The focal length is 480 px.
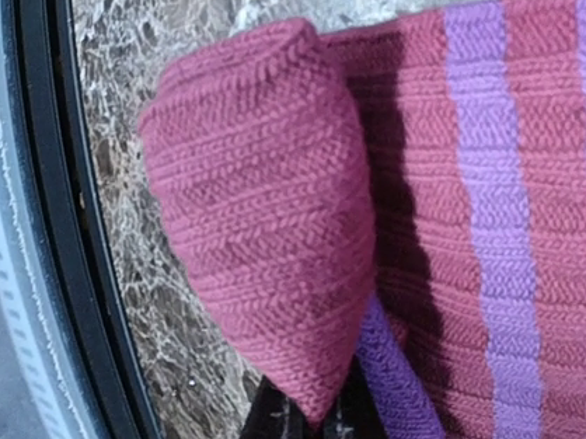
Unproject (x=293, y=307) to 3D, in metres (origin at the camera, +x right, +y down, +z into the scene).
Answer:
(0.000, 0.012, 0.064)

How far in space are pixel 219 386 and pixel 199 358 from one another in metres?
0.011

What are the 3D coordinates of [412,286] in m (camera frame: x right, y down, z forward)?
(0.020, 0.011, 0.076)

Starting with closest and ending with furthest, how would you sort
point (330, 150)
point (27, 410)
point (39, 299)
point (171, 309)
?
1. point (330, 150)
2. point (171, 309)
3. point (39, 299)
4. point (27, 410)

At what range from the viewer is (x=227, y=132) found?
0.205 ft

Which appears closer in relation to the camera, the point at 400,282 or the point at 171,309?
the point at 400,282

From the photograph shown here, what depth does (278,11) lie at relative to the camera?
0.316 feet

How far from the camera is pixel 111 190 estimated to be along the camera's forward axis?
0.477ft

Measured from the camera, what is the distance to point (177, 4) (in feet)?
0.366

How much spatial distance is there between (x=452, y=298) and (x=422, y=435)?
2.7cm

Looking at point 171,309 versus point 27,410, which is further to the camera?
point 27,410

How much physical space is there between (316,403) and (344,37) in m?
0.058

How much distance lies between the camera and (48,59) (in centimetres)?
15.2

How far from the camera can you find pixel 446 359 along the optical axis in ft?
0.252

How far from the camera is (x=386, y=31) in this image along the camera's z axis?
66mm

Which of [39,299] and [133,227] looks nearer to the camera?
[133,227]

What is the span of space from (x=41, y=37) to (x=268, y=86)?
0.137 metres

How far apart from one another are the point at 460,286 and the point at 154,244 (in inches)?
3.79

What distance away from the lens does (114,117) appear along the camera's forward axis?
136 mm

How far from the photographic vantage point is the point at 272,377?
67 millimetres

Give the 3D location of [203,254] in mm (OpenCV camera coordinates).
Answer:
(-12, 5, 67)

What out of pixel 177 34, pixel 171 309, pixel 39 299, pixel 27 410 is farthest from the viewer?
pixel 27 410
